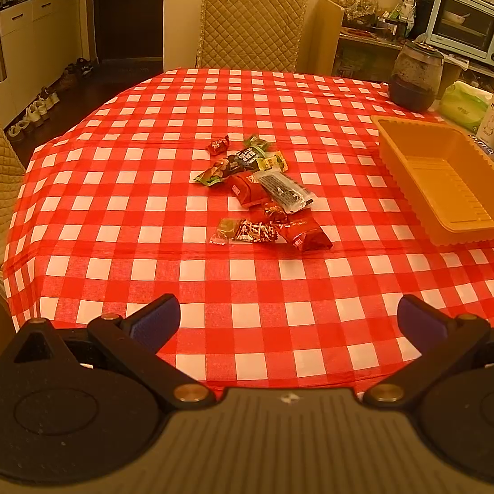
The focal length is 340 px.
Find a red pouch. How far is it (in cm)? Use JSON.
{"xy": [247, 188], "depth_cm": 42.6}
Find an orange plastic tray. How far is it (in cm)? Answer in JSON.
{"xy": [460, 196], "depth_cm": 52.3}
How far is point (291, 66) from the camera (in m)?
1.32
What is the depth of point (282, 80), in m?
0.77
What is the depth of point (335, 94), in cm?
74.8
